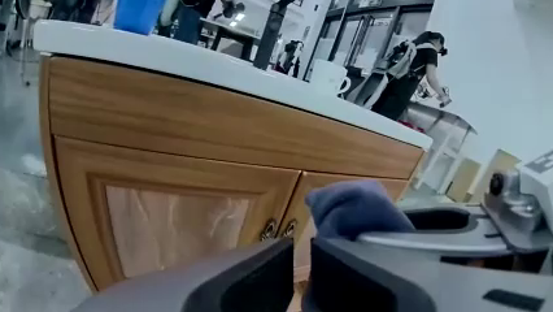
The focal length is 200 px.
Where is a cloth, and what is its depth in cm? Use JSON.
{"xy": [352, 202], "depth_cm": 13.6}
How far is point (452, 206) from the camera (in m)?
0.15
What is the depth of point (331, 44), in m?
4.44
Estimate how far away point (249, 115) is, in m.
0.19
